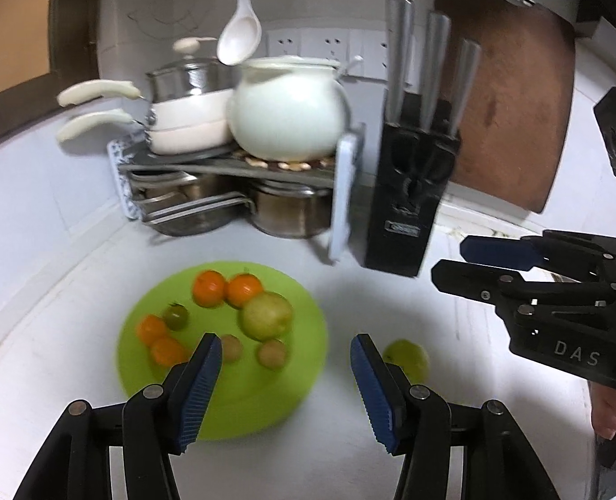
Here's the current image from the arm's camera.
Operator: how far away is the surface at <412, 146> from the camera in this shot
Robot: 24.9 cm
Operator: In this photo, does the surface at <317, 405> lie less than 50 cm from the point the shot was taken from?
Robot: yes
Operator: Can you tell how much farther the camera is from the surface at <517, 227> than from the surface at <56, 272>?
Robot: 12.0 cm
